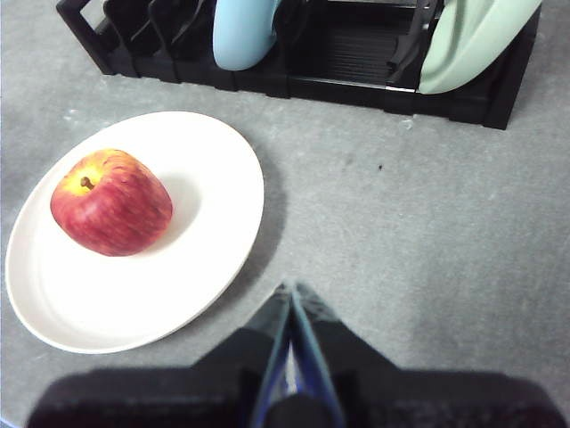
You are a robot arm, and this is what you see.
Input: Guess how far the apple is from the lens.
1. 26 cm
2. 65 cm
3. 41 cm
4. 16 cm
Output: 1
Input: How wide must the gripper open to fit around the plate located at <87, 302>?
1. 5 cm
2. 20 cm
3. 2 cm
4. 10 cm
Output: 2
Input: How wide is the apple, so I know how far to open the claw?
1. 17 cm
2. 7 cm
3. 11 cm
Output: 2
